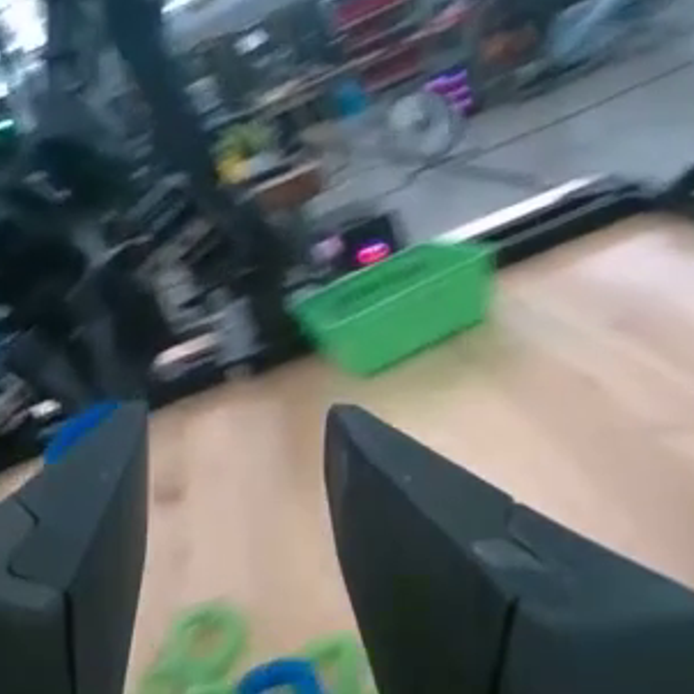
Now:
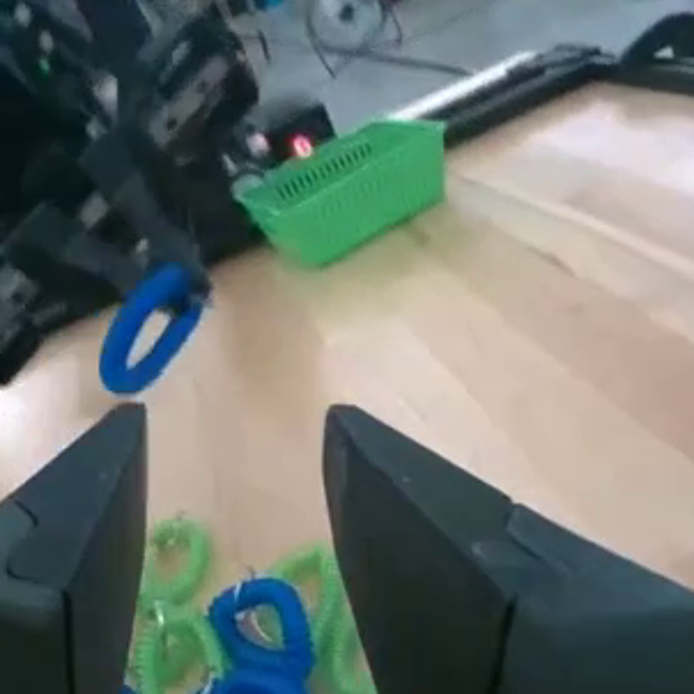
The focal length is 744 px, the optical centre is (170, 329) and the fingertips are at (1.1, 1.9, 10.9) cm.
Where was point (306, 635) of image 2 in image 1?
out of view
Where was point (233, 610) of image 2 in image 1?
[259, 686]
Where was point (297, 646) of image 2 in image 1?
out of view
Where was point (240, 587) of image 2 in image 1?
[267, 666]
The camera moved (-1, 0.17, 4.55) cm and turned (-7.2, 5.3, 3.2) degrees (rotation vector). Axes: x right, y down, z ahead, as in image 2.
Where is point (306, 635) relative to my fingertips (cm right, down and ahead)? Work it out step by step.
Same point in image 1: out of view, so can't triangulate
Depth by eye ~ 28.4 cm
Right of the camera = (x - centre x) * depth / focal length = (306 - 170) * 28.4 / 744 = 5.2 cm
Down from the camera = (y - centre y) * depth / focal length = (635 - 329) * 28.4 / 744 = 11.7 cm
Offset = (right, down, depth) - fingertips = (5.2, 11.7, 28.4) - (1.1, 1.9, 10.9) = (4.1, 9.8, 17.5) cm
Between the fingers? no
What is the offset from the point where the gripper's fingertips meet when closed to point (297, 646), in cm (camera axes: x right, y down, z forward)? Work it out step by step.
Same point in image 1: out of view, so can't triangulate
Depth by eye ~ 28.1 cm
Right of the camera = (x - centre x) * depth / focal length = (297 - 170) * 28.1 / 744 = 4.8 cm
Down from the camera = (y - centre y) * depth / focal length = (646 - 329) * 28.1 / 744 = 12.0 cm
Offset = (right, down, depth) - fingertips = (4.8, 12.0, 28.1) - (1.1, 1.9, 10.9) = (3.7, 10.1, 17.2) cm
Between the fingers? no
